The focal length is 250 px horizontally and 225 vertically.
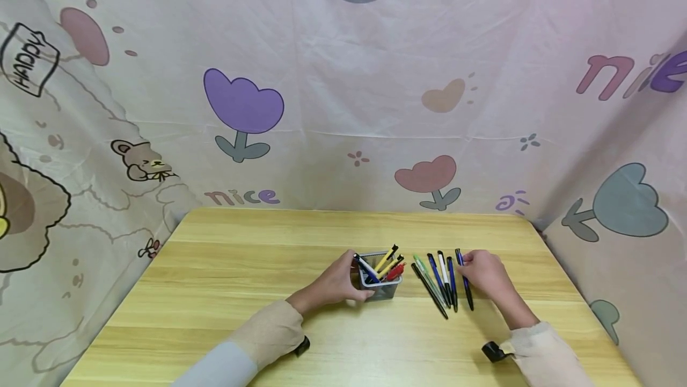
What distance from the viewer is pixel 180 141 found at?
53.6cm

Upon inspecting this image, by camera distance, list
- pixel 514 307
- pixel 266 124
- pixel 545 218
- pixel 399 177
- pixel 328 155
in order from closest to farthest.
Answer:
pixel 514 307
pixel 266 124
pixel 328 155
pixel 399 177
pixel 545 218

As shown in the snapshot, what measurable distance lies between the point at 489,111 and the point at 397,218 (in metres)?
0.38

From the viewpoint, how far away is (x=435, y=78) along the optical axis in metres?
0.43

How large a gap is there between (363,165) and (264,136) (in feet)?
0.76

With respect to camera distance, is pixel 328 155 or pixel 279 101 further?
pixel 328 155

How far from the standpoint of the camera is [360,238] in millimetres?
665

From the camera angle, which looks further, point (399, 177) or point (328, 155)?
point (399, 177)

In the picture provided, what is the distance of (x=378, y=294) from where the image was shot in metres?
0.54

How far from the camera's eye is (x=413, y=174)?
0.61m

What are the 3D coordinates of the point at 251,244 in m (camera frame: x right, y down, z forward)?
(-0.254, 0.150, 0.644)

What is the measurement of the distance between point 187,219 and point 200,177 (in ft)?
0.52

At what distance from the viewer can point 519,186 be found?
656 millimetres

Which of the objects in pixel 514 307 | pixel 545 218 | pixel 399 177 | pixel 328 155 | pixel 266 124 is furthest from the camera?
pixel 545 218

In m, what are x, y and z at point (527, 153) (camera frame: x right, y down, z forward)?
(0.414, -0.102, 0.581)

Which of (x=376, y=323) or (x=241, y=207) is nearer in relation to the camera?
(x=376, y=323)

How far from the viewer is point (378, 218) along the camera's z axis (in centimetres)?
73.3

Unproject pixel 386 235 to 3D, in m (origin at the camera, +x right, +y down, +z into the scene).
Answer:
(0.098, 0.130, 0.678)

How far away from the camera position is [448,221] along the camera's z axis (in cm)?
72.6

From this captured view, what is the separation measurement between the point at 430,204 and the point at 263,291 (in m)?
0.50

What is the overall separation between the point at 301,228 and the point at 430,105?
46.5 centimetres

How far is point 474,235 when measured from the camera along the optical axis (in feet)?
2.25

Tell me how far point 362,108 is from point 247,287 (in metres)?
0.49
